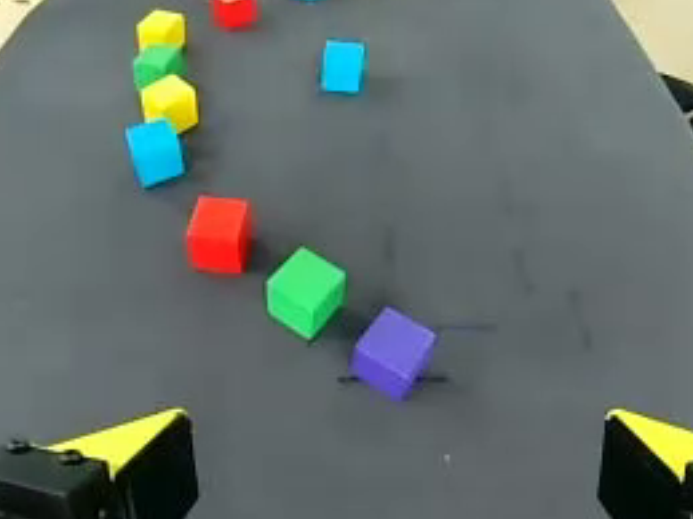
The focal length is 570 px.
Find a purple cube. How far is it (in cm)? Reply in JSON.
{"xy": [391, 354], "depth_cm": 26.3}
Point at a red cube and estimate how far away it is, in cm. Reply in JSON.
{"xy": [220, 228], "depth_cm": 29.5}
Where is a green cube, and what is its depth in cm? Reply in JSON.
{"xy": [303, 292], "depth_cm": 27.7}
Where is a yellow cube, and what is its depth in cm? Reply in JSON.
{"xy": [167, 100], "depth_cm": 36.2}
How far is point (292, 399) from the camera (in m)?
0.268
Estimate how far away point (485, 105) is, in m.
0.453
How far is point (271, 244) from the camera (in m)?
0.331
